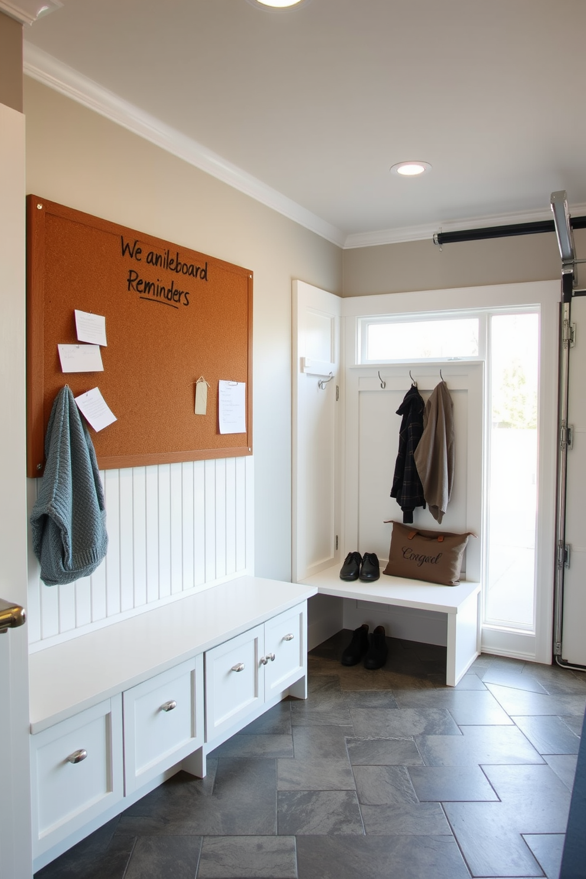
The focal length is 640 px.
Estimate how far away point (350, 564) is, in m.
3.627
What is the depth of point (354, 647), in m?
3.614
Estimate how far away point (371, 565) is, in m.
3.621
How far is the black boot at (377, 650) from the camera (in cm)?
356.2
